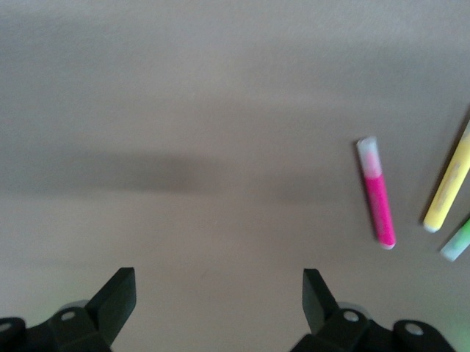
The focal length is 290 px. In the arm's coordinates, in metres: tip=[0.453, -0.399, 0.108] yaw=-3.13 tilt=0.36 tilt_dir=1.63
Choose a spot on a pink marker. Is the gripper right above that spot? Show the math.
Pink marker: pixel (377, 193)
Going straight down, the gripper lands at: (222, 191)
Gap right in the picture ≈ 0.147 m
Gap up in the picture ≈ -0.005 m
Picture right, in the arm's axes = (cos(yaw), sin(yaw)) = (cos(-3.13), sin(-3.13)) = (-1.000, -0.012)
Picture up, in the arm's axes = (-sin(yaw), cos(yaw)) = (0.012, -1.000)
Move = gap right · picture right + gap up · picture up = 0.147 · (-1.000, -0.012) + (-0.005) · (0.012, -1.000) = (-0.147, 0.003) m
Goal = tip + move = (0.453, -0.399) + (-0.147, 0.003) = (0.306, -0.396) m
Distance to move = √((-0.147)² + 0.003²) = 0.147 m
Lined up (within 0.02 m)? 0.147 ≥ 0.02, so no
